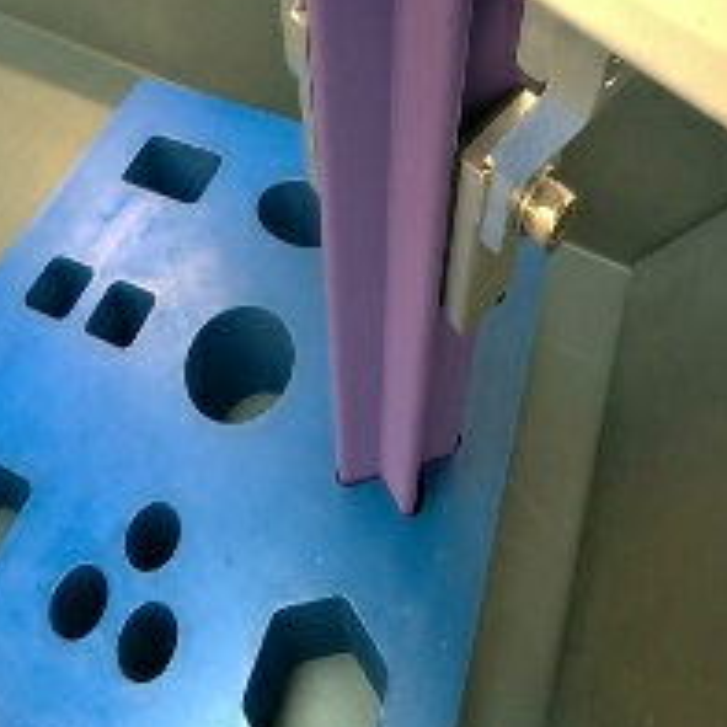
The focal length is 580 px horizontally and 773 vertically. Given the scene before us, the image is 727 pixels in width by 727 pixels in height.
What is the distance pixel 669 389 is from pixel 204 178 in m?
0.234

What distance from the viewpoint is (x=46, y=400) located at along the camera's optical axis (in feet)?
0.735

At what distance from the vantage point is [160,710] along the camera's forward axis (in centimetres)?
17.4

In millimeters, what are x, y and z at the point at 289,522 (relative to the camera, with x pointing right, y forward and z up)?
(-25, 199, -41)

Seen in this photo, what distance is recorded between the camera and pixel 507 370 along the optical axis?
21.8 centimetres

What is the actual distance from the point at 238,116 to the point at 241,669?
20.4cm

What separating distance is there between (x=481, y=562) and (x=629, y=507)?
83 millimetres

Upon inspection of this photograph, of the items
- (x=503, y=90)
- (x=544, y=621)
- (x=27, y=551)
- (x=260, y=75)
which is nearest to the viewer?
(x=503, y=90)

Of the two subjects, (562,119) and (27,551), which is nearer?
(562,119)

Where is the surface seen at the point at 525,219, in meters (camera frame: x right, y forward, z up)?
(0.032, 0.110, 0.021)

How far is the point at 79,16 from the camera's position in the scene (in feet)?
1.340

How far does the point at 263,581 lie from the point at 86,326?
0.379 feet

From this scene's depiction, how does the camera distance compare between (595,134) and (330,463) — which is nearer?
(330,463)

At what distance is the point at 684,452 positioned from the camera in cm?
22.3

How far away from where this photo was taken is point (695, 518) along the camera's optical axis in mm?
205

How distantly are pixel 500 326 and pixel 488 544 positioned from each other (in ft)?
0.227

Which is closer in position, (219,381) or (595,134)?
(219,381)

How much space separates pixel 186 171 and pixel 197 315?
0.086 m

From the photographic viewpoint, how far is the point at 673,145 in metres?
0.275

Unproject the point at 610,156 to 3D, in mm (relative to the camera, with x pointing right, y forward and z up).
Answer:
(128, 291, 80)

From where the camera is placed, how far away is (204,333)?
239mm

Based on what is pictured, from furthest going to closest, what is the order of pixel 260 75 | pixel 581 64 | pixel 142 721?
pixel 260 75, pixel 142 721, pixel 581 64

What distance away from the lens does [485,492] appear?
0.645 feet
